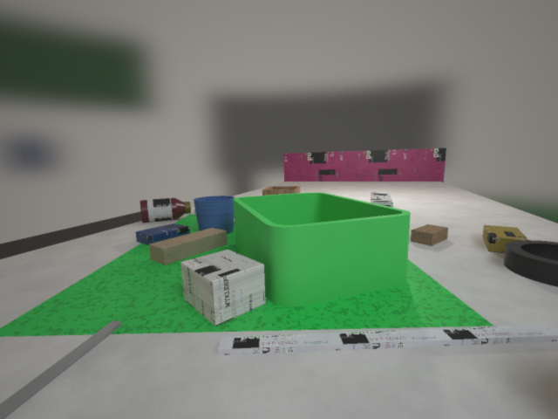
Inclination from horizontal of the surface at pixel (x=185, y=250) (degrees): 90
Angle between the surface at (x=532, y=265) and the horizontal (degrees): 90
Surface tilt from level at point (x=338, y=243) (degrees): 90
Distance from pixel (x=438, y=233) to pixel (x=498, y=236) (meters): 0.075
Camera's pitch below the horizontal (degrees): 10
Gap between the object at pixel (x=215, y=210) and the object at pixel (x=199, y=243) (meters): 0.032
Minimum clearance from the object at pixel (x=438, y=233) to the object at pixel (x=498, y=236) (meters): 0.051
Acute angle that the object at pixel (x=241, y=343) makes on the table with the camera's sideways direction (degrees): 2
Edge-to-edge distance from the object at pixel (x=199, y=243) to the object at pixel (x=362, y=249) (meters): 0.015
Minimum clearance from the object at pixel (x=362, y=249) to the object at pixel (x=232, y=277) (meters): 0.007
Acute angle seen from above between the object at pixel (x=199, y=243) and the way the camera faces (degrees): 38
